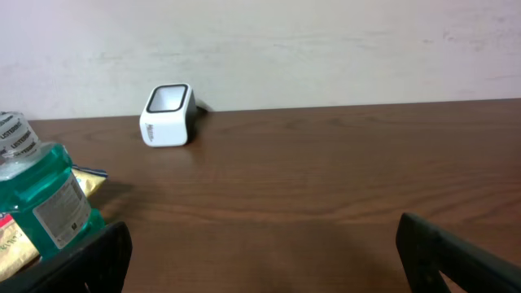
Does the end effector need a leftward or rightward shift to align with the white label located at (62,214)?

left

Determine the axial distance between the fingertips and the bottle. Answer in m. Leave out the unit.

0.126

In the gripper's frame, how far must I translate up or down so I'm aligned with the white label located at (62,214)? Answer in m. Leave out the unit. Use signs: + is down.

0.100

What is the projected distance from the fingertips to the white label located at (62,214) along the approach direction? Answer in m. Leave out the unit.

0.135

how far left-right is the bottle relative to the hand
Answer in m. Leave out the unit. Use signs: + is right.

-0.199

